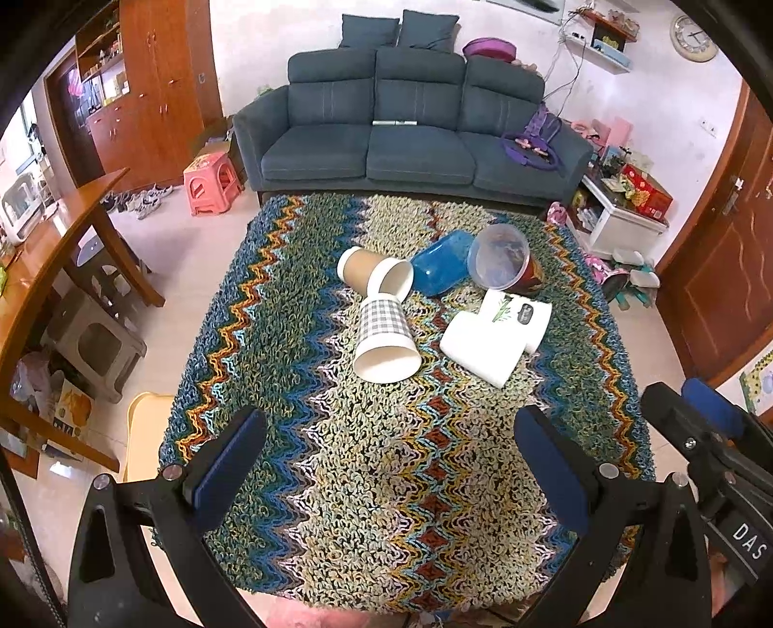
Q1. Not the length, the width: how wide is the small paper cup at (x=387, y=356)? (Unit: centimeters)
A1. roughly 6.0 cm

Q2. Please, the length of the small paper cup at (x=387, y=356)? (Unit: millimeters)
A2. roughly 102 mm

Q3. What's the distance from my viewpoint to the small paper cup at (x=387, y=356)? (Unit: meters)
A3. roughly 0.344 m

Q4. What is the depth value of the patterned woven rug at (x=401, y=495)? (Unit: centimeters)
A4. roughly 26.2 cm

